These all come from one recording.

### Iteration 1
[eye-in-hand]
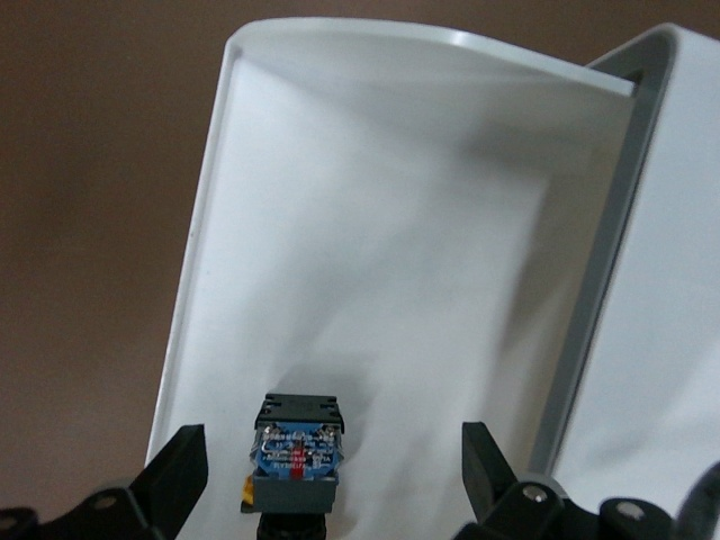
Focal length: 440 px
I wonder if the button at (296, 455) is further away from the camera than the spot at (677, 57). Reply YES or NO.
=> YES

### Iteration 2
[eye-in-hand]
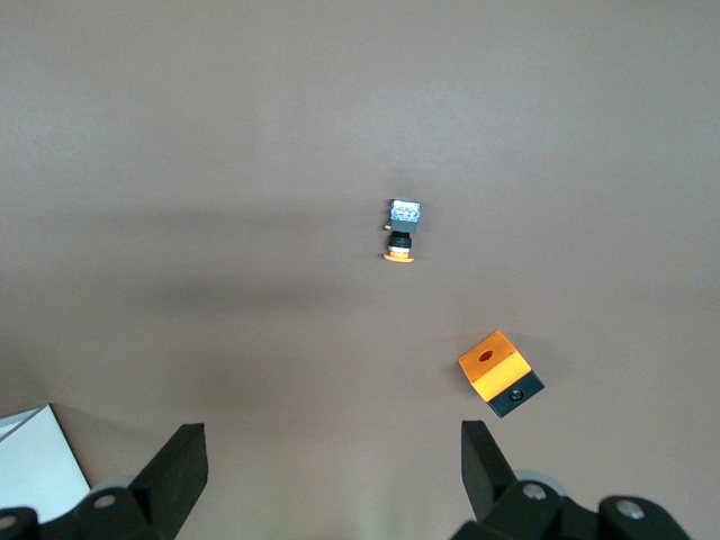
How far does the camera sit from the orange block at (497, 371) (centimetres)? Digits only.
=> 53.6

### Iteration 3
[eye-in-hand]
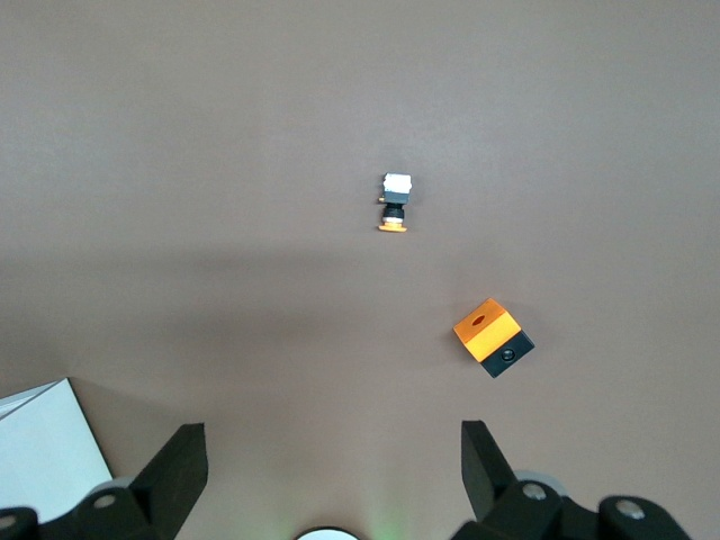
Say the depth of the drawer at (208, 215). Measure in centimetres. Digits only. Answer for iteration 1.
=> 18.3
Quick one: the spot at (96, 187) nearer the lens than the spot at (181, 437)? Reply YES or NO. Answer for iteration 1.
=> NO
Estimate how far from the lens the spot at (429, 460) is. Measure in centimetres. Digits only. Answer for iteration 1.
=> 20.9
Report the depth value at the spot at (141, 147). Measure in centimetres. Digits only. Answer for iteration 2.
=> 53.8
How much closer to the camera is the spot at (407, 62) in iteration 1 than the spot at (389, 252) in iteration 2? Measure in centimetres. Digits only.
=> 40.3
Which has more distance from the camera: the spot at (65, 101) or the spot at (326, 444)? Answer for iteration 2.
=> spot at (326, 444)
